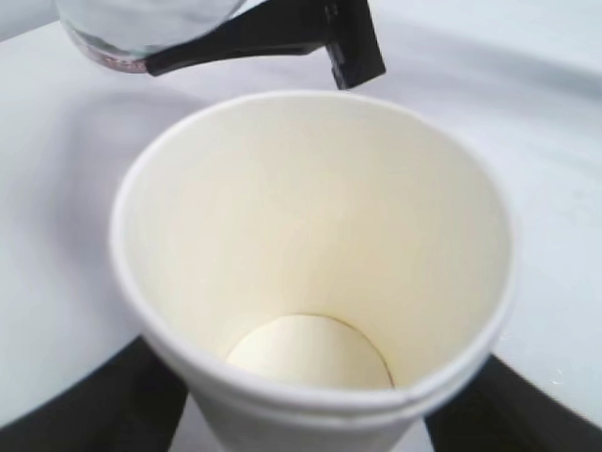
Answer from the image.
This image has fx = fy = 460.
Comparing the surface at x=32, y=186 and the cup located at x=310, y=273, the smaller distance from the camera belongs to the cup located at x=310, y=273.
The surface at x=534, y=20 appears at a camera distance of 463 millimeters.
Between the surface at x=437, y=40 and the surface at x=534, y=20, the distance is 124 millimeters.
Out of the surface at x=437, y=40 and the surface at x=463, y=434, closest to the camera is the surface at x=463, y=434.
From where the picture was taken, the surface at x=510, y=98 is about 343 millimeters away.
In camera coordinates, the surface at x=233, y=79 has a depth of 350 millimeters.
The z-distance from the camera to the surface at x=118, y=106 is 314 millimeters.
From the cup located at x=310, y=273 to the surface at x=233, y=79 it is 241 millimeters.
